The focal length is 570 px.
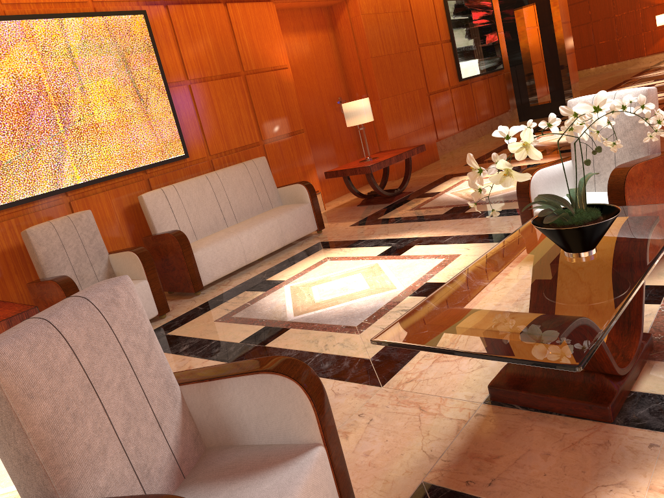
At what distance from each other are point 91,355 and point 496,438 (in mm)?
1437

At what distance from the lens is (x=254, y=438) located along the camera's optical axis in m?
1.77

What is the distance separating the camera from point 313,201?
609cm

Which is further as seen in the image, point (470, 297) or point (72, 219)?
point (72, 219)

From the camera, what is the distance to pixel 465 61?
1056 cm

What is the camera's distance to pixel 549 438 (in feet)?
6.65

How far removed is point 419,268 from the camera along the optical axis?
422 centimetres

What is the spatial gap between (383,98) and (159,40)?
3.60 m

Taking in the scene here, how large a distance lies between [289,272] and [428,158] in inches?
191

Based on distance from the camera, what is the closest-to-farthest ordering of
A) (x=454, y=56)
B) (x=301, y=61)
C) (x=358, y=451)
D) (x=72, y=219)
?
(x=358, y=451) → (x=72, y=219) → (x=301, y=61) → (x=454, y=56)

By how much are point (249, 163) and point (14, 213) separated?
2.31 metres

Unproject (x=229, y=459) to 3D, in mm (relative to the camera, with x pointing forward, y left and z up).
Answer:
(1695, 303, -688)

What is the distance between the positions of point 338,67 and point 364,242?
3931mm

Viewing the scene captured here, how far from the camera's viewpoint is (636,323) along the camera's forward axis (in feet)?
7.66

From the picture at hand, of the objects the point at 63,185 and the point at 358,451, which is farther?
the point at 63,185

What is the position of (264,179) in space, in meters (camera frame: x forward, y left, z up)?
(6.18, 0.72, 0.50)

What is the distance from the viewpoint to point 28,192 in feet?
15.1

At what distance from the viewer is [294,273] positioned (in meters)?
4.92

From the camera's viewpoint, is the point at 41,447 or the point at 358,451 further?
the point at 358,451

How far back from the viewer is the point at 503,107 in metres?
11.9

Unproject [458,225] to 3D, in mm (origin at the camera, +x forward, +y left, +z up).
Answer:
(5142, -1135, 6)

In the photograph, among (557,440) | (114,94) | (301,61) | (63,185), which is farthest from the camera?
(301,61)

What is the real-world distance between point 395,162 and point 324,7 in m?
2.88
